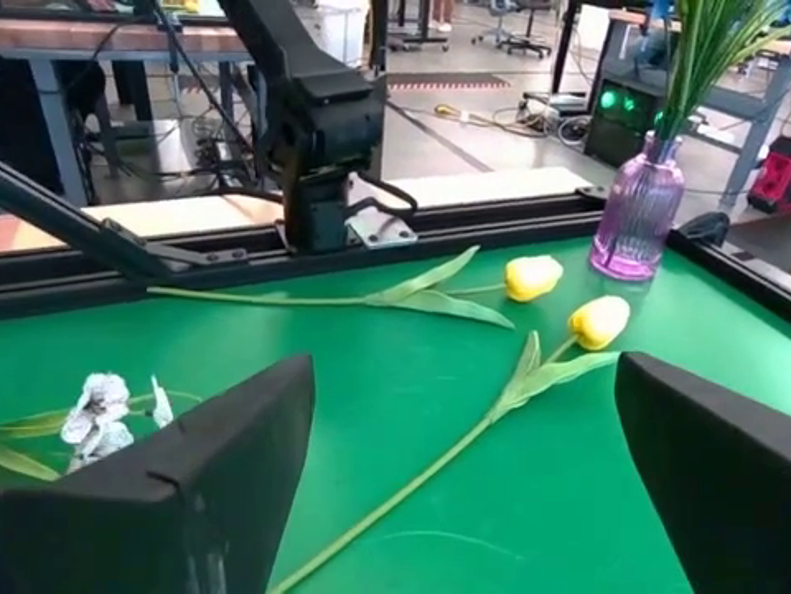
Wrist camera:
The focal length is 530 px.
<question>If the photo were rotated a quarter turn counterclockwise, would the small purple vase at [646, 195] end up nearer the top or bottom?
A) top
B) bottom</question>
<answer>A)</answer>
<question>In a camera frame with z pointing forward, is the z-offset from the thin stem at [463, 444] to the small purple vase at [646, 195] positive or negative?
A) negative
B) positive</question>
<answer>B)</answer>
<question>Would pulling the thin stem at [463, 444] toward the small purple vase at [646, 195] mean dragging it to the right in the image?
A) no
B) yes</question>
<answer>B)</answer>
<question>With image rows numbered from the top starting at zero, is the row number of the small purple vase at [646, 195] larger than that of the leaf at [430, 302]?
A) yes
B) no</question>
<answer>B)</answer>
